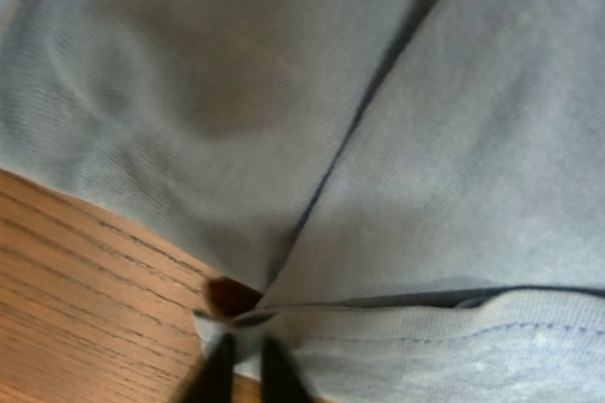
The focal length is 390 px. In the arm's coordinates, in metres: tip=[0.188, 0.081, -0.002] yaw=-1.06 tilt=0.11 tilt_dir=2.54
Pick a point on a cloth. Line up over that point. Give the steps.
Cloth: at (370, 148)
Spot straight below the gripper: (249, 337)
Gap right in the image ~ 0.021 m
Gap up in the image ~ 0.052 m
Image right, in the arm's axes = (cos(yaw), sin(yaw)) = (cos(-1.06), sin(-1.06)) = (0.489, -0.872)
Image up, in the arm's axes = (-sin(yaw), cos(yaw)) = (0.872, 0.489)
Move = gap right * image right + gap up * image up = 0.021 * (0.489, -0.872) + 0.052 * (0.872, 0.489) = (0.056, 0.007) m
New position = tip + move = (0.188, 0.081) + (0.056, 0.007) = (0.244, 0.088) m
Length of the move = sqrt(0.056**2 + 0.007**2) = 0.056 m
Already lined up (within 0.02 m)? 0.056 >= 0.02, so no
